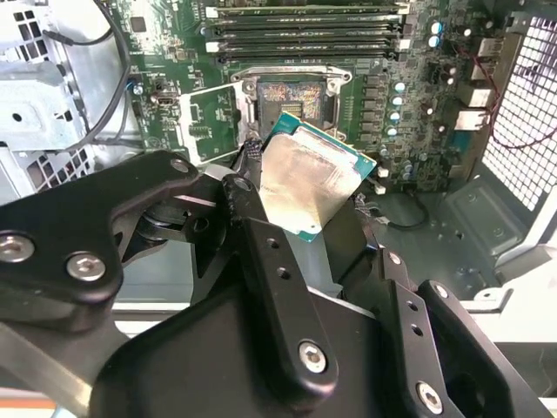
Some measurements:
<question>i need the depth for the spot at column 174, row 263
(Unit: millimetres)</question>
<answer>~282 millimetres.</answer>
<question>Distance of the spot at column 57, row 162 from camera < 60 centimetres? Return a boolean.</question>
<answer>True</answer>
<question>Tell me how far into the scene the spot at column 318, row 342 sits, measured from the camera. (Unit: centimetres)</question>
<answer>~6.5 centimetres.</answer>
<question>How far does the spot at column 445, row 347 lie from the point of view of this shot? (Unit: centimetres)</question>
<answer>~9.9 centimetres.</answer>
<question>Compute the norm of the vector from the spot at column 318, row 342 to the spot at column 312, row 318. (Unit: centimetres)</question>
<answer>~0.6 centimetres.</answer>
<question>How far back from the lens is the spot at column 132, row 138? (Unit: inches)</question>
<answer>~13.6 inches.</answer>
